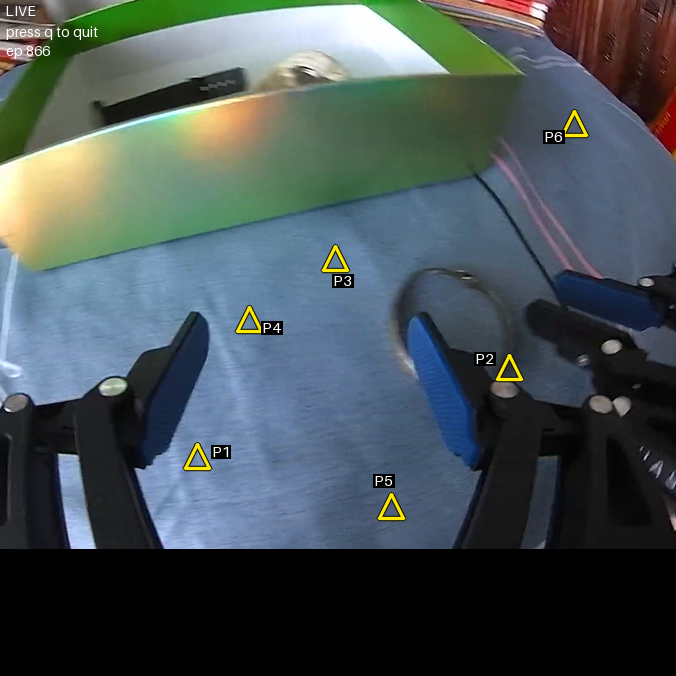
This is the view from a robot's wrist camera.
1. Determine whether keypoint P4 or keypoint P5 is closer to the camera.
Keypoint P5
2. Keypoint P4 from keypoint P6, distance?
31.3 cm
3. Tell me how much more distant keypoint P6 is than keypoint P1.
13.4 cm
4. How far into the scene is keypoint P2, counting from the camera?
14.5 cm
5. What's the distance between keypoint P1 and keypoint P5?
7.6 cm
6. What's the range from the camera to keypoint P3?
16.8 cm
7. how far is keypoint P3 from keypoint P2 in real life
9.6 cm
